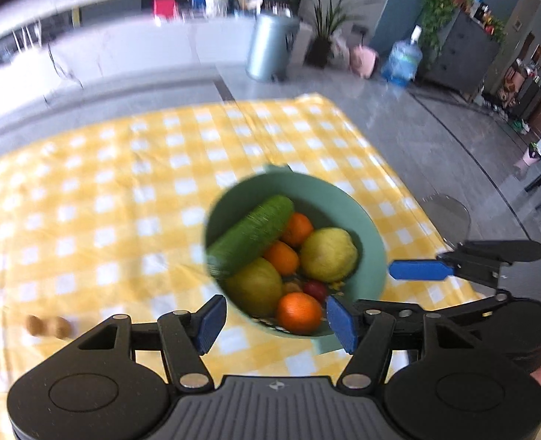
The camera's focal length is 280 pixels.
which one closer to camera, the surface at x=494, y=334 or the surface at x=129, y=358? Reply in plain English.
The surface at x=129, y=358 is closer.

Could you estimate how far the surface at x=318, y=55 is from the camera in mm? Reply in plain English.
The camera is 1743 millimetres from the surface at x=318, y=55.

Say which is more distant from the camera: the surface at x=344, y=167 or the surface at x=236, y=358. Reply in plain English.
The surface at x=344, y=167, by depth.

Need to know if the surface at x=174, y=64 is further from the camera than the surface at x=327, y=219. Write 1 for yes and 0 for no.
1

